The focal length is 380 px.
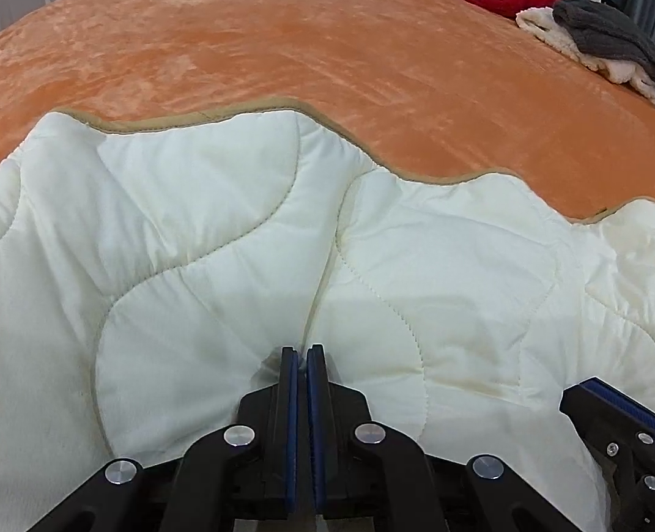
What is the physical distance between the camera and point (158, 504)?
2.28 inches

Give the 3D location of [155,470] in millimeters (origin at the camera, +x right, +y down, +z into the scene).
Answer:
(-36, 44, 66)

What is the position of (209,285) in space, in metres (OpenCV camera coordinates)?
(-0.038, 0.006, 0.120)

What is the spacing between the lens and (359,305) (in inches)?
5.18

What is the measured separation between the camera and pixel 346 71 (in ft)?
1.051

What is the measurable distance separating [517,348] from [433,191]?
0.081 meters

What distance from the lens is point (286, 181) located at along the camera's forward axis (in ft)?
0.427

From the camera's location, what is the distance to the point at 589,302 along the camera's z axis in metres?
0.153

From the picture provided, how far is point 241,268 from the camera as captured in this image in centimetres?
12.3

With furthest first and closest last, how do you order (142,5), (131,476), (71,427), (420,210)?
(142,5), (420,210), (71,427), (131,476)

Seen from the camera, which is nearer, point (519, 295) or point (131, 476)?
point (131, 476)

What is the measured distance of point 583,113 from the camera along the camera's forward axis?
1.394 feet

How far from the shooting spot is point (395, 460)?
0.067 meters

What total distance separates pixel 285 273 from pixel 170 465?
73 mm

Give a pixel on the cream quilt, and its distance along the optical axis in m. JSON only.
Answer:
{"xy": [188, 248], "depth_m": 0.120}

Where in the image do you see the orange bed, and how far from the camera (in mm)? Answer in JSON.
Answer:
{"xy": [236, 40], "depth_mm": 344}

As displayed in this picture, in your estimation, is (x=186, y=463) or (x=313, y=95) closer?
(x=186, y=463)

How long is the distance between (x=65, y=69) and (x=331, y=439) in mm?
394

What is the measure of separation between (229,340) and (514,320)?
104 mm
